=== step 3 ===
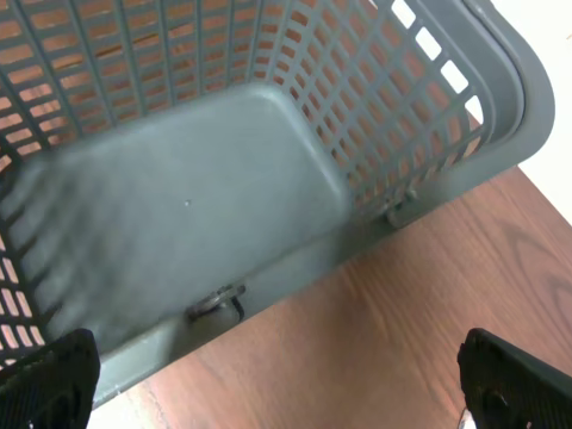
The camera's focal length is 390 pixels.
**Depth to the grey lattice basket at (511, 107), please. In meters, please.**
0.249 m.

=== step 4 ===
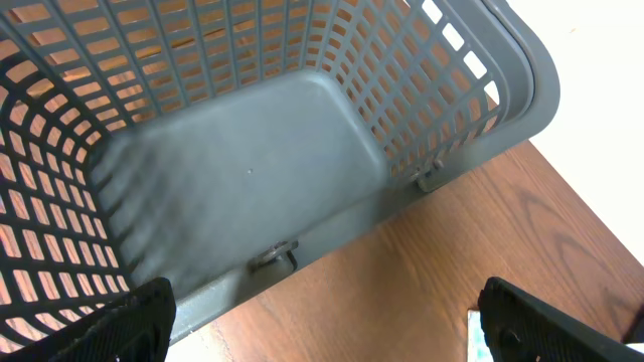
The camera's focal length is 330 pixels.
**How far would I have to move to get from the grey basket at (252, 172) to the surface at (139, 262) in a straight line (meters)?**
0.175 m.

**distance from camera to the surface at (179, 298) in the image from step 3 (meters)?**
0.394 m.

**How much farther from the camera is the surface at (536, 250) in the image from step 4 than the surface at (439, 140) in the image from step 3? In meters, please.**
0.186 m.

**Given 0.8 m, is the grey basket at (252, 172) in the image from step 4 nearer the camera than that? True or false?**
True.

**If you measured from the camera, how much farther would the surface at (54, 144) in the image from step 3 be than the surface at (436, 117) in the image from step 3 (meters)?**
0.081 m.

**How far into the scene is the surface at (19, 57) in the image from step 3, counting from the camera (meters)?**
0.302 m.

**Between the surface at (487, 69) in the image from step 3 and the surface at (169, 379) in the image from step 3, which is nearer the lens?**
The surface at (487, 69) in the image from step 3.

